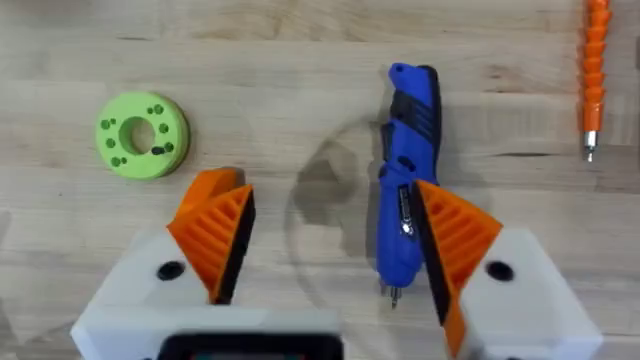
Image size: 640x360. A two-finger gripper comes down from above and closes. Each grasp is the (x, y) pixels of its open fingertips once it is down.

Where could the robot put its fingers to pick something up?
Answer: [[147, 132], [149, 85]]

